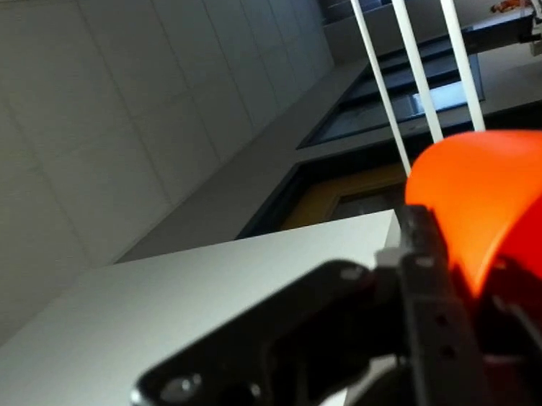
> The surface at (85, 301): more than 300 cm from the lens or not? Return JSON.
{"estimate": false}
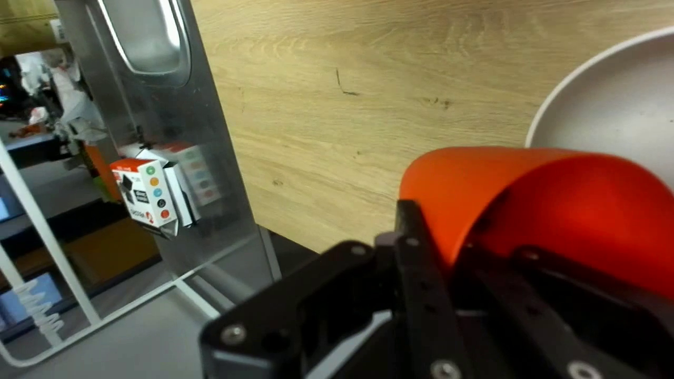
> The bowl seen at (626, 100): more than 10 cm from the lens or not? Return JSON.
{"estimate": true}
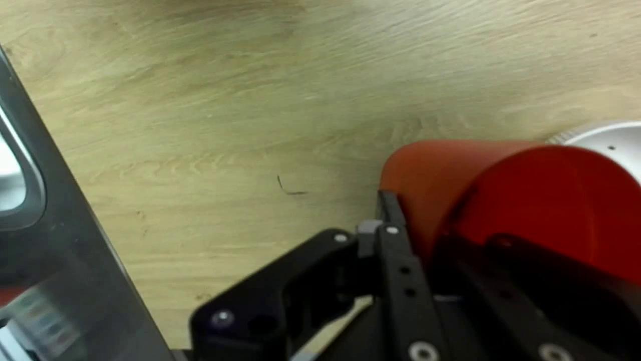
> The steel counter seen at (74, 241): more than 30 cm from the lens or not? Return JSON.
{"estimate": true}
